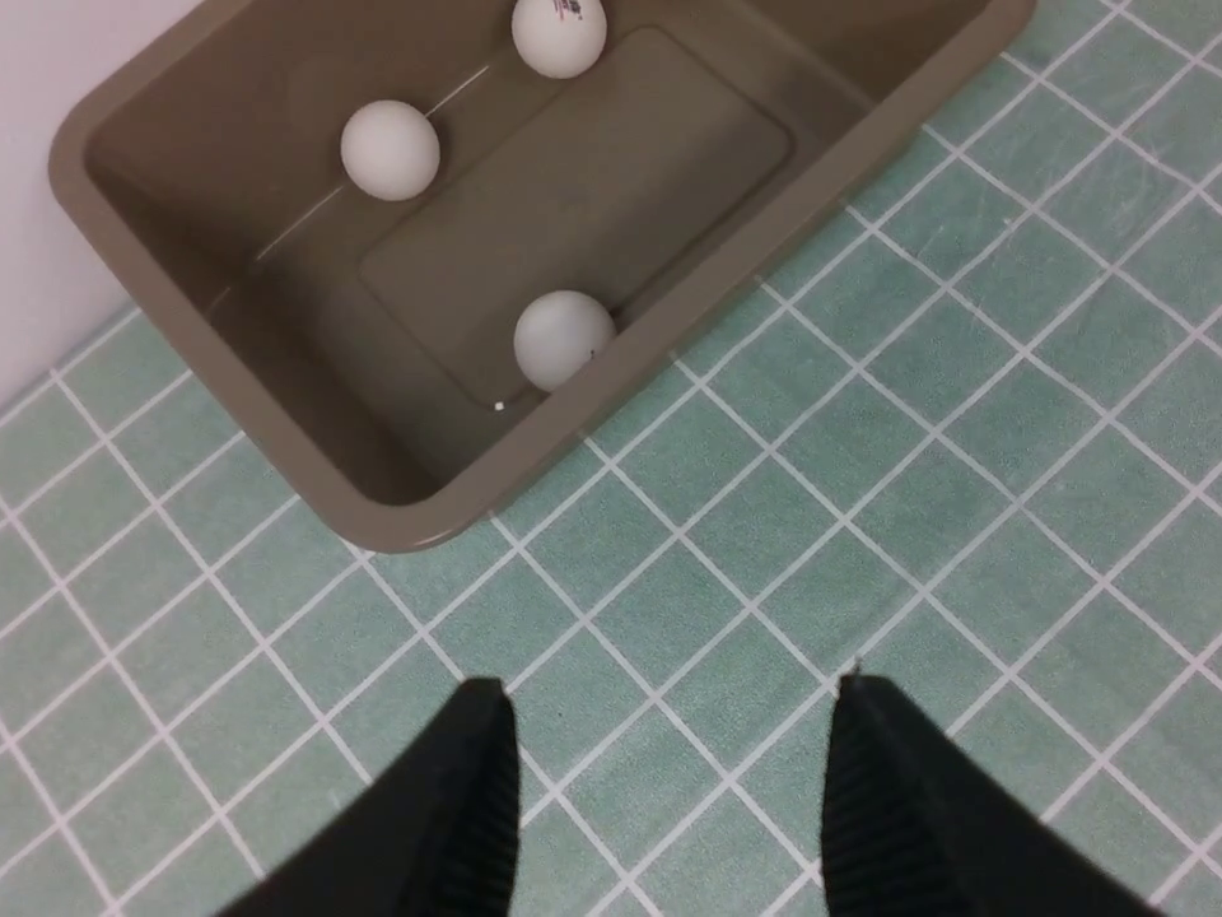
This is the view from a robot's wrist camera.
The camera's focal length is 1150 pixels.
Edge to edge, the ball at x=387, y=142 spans 4.0 cm.
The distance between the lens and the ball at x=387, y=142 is 45.6 cm.
